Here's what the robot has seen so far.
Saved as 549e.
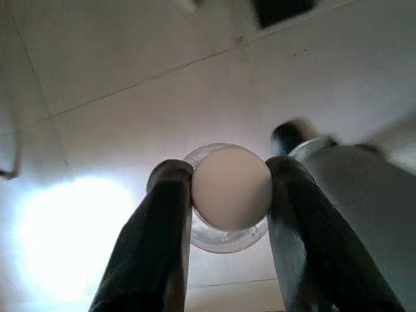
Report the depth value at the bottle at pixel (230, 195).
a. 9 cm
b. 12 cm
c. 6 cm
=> a
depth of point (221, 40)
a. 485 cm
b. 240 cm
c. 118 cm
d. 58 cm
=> d
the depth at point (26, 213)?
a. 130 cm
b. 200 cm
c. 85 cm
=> c
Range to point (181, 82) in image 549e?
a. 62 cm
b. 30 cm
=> a
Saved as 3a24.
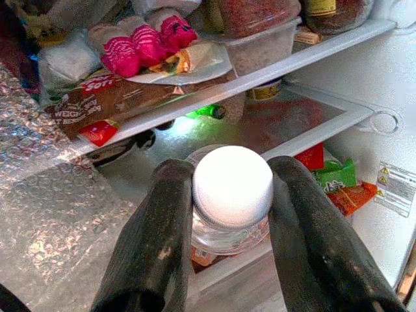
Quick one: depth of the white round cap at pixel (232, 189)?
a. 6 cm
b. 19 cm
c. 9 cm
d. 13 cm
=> c
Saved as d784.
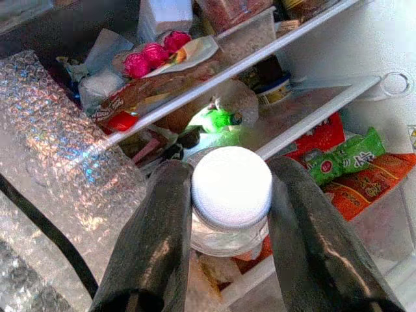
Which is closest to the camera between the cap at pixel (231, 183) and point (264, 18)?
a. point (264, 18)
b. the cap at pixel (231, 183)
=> b
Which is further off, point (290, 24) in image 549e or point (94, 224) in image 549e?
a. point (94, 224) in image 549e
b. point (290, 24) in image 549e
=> a
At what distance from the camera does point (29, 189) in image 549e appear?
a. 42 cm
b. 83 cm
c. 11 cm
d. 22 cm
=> b
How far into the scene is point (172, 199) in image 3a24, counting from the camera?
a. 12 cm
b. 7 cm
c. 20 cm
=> b
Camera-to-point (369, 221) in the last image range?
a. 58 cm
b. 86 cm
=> a
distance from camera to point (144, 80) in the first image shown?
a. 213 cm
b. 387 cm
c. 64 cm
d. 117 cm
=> c
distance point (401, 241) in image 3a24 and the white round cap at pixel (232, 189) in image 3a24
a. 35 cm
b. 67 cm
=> b
